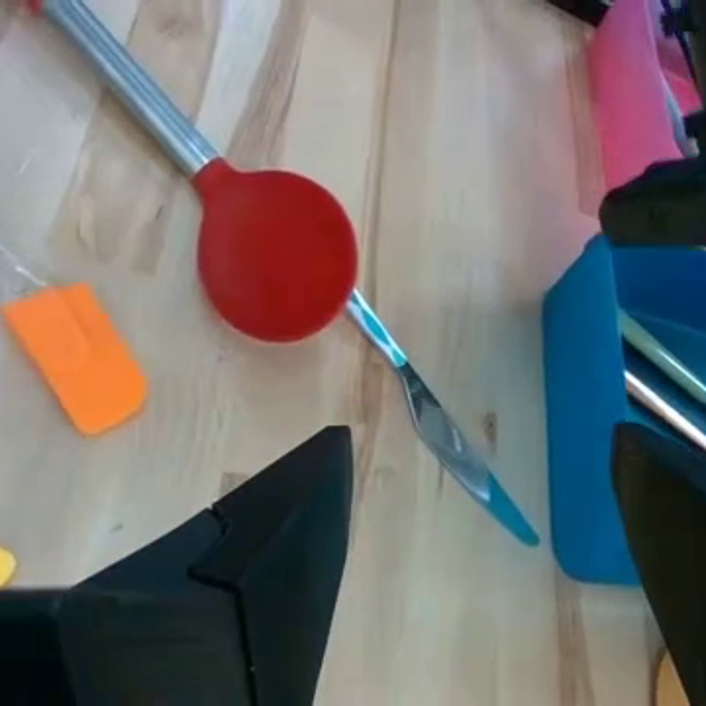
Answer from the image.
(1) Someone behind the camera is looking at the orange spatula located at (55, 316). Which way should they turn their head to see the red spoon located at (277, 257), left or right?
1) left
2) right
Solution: 2)
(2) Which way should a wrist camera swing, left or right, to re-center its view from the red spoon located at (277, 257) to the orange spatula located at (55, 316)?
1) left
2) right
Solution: 1)
